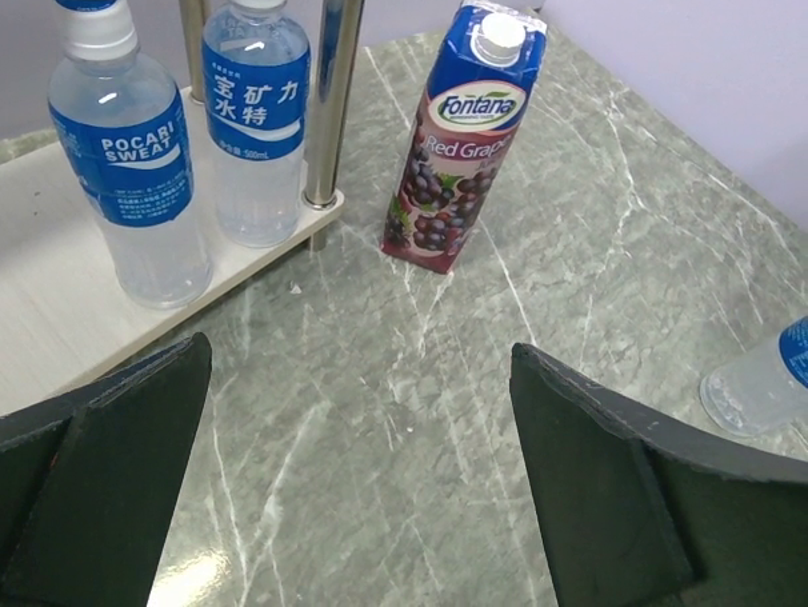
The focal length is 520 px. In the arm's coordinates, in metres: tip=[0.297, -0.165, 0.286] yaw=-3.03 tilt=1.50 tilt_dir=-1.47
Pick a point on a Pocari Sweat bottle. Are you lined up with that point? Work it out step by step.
Pocari Sweat bottle: at (116, 107)
Spot straight below the gripper: (306, 533)
Offset right in the picture ~ -0.114 m
Offset up in the picture ~ 0.135 m
Picture right, in the arm's axes = (cos(yaw), sin(yaw)) = (cos(-3.03), sin(-3.03)) = (-0.994, -0.111)
Picture up, in the arm's axes = (-sin(yaw), cos(yaw)) = (0.111, -0.994)
Move = offset right * picture right + offset up * picture up = -0.114 * (-0.994, -0.111) + 0.135 * (0.111, -0.994) = (0.128, -0.122) m
New position = tip + move = (0.297, -0.165) + (0.128, -0.122) = (0.425, -0.287) m
Distance to move = sqrt(0.128**2 + (-0.122)**2) = 0.177 m
Lined up (within 0.02 m)? 0.177 >= 0.02, so no
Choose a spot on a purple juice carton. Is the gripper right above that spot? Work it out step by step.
Purple juice carton: at (486, 67)
Spot straight below the gripper: (306, 533)
Offset right in the picture ~ 0.079 m
Offset up in the picture ~ 0.240 m
Picture right, in the arm's axes = (cos(yaw), sin(yaw)) = (cos(-3.03), sin(-3.03)) = (-0.994, -0.111)
Picture up, in the arm's axes = (-sin(yaw), cos(yaw)) = (0.111, -0.994)
Move = offset right * picture right + offset up * picture up = 0.079 * (-0.994, -0.111) + 0.240 * (0.111, -0.994) = (-0.052, -0.247) m
New position = tip + move = (0.297, -0.165) + (-0.052, -0.247) = (0.245, -0.412) m
Distance to move = sqrt((-0.052)**2 + (-0.247)**2) = 0.252 m
Lined up (within 0.02 m)? 0.252 >= 0.02, so no
